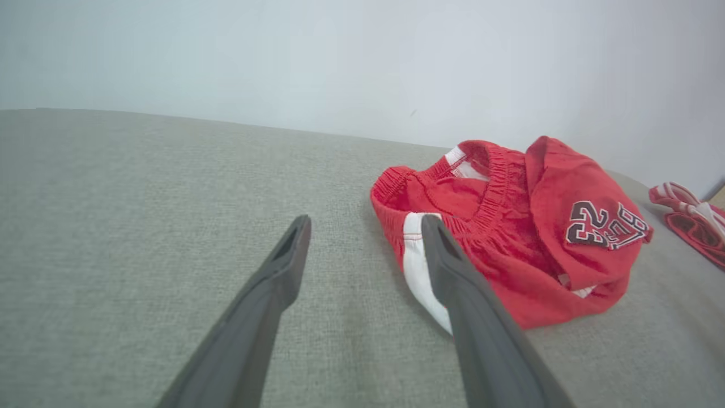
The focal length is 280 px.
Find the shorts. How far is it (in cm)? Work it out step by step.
Location: (510, 237)
Endpoints: (397, 166), (629, 276)
Size in pixels = sqrt((629 - 397)^2 + (276 - 166)^2) = 257 px
True size ≈ 18.5 cm
Distance from the camera = focal length * true size / size in pixels = 280 * 18.5 / 257 = 20.2 cm
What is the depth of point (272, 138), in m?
0.315
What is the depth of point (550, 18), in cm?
47.1
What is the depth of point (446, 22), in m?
0.442
